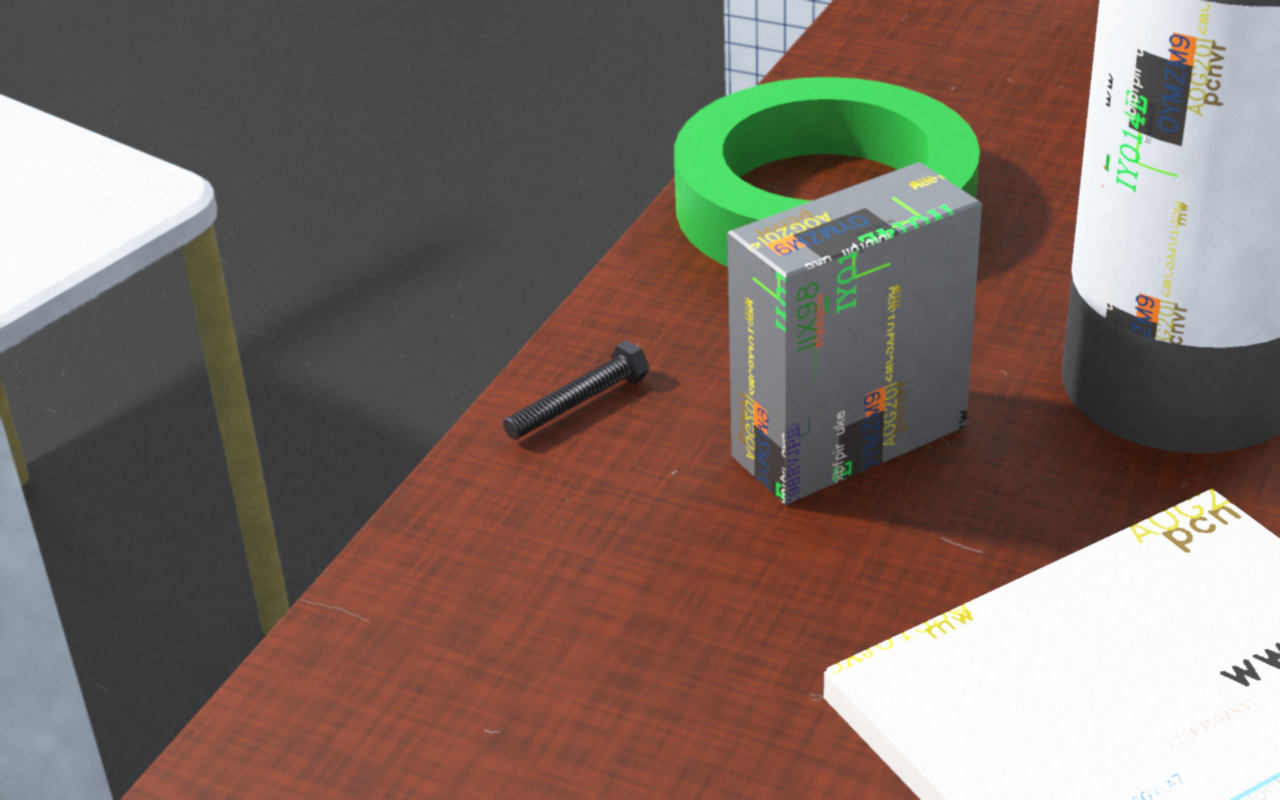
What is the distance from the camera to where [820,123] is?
764mm

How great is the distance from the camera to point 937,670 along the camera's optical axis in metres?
0.527

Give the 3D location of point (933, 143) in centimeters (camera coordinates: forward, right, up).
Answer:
(72.7, 10.8, 9.4)

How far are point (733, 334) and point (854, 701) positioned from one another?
0.409ft

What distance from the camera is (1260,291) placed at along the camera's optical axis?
22.78 inches

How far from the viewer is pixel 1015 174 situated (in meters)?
0.754

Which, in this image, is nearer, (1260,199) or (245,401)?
(1260,199)

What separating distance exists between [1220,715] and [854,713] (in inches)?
3.69

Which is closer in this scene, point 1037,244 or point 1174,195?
point 1174,195

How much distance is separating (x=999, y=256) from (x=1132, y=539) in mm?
169

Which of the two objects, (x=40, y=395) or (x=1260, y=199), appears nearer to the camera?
(x=1260, y=199)

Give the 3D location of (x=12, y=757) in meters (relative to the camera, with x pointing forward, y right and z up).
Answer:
(1.566, -0.496, -0.283)

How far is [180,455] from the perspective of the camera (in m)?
2.036

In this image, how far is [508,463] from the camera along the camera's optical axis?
2.046ft

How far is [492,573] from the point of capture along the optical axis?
58.2 cm

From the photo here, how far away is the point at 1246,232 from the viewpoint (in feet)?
1.855

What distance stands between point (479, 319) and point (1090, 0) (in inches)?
55.01
